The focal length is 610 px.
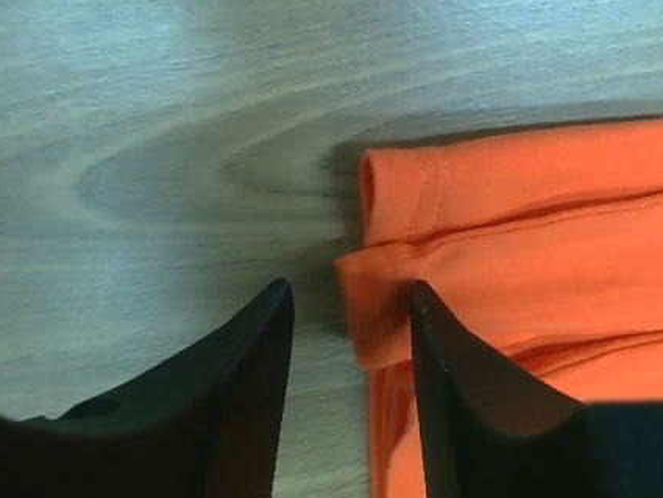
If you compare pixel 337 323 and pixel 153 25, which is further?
pixel 337 323

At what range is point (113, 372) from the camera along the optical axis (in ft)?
0.533

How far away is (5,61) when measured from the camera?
132 mm

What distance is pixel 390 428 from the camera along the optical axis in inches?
6.68

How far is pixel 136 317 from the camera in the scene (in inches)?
6.20

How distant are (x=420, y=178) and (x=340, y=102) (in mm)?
27

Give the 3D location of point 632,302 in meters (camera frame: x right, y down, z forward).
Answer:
(0.082, 0.014, 0.160)

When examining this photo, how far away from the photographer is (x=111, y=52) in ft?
0.440

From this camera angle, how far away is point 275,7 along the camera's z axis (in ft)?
0.441

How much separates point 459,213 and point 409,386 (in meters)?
0.050

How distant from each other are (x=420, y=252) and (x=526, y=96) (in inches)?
1.87

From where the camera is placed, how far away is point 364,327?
5.99 inches

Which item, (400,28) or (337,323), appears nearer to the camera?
(400,28)

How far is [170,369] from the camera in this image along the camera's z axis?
93mm

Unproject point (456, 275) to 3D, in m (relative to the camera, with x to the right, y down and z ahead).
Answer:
(0.031, 0.007, 0.151)

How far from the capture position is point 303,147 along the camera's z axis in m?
0.147

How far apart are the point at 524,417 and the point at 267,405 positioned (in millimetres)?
60

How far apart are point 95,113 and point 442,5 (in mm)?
83

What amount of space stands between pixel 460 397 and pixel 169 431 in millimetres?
36

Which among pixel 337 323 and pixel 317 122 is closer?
pixel 317 122

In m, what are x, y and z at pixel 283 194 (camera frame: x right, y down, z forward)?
(-0.012, -0.013, 0.150)
